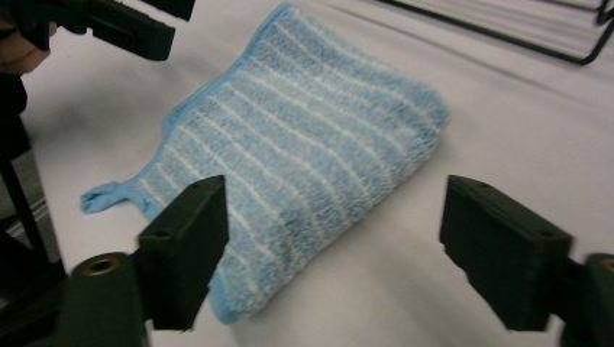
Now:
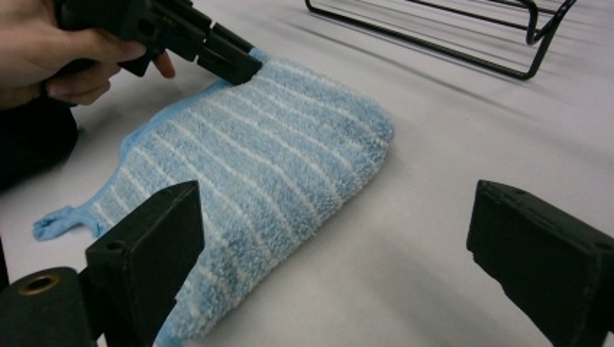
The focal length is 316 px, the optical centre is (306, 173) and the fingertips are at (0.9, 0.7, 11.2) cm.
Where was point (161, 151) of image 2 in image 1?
[206, 129]
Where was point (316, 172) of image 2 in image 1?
[371, 156]
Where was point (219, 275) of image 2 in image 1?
[276, 253]
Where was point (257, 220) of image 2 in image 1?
[313, 201]
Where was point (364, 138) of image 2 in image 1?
[418, 124]
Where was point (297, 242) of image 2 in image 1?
[349, 224]
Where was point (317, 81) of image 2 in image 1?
[368, 64]
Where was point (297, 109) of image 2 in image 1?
[347, 91]
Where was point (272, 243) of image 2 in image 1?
[327, 224]
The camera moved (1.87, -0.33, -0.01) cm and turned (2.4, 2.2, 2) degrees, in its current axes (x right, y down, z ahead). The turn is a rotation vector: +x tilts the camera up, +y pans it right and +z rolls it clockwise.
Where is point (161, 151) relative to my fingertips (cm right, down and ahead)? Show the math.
Match in image 1: (206, 129)
Lens distortion: small
Without the rotation = (206, 129) rotated by (-2.4, -2.2, -2) degrees = (192, 146)
Shift in x = 192 − 161 = 31 px
Pixels from centre = 192 − 306 = -114 px
Depth = (focal length × move right − pixels from centre × move ahead) ÷ shift = (316 × 1.87 − (-114) × (-0.01)) ÷ 31 = (590.92 − 1.14) ÷ 31 = 589.78 ÷ 31 = 19.0 cm
Right of the camera = (x − centre x) × depth ÷ focal length = (161 − 306) × 19.0 ÷ 316 = -8.7 cm
Down from the camera = (y − centre y) × depth ÷ focal length = (151 − 173) × 19.0 ÷ 316 = -1.3 cm
Offset = (right, down, depth) − fingertips = (-8.7, -1.3, 19.0) − (0.9, 0.7, 11.2) = (-9.6, -2.0, 7.8) cm
Between the fingers? no
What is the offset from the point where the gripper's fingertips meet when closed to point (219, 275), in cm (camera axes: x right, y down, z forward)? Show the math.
Match in image 1: (276, 253)
Lens distortion: small
Without the rotation = (276, 253) rotated by (-2.4, -2.2, -2) degrees = (266, 269)
Shift in x = 266 − 219 = 47 px
Pixels from centre = 266 − 306 = -40 px
Depth = (focal length × move right − pixels from centre × move ahead) ÷ shift = (316 × 1.87 − (-40) × (-0.01)) ÷ 47 = (590.92 − 0.4) ÷ 47 = 590.52 ÷ 47 = 12.6 cm
Right of the camera = (x − centre x) × depth ÷ focal length = (219 − 306) × 12.6 ÷ 316 = -3.5 cm
Down from the camera = (y − centre y) × depth ÷ focal length = (275 − 173) × 12.6 ÷ 316 = 4.1 cm
Offset = (right, down, depth) − fingertips = (-3.5, 4.1, 12.6) − (0.9, 0.7, 11.2) = (-4.4, 3.4, 1.4) cm
Between the fingers? no
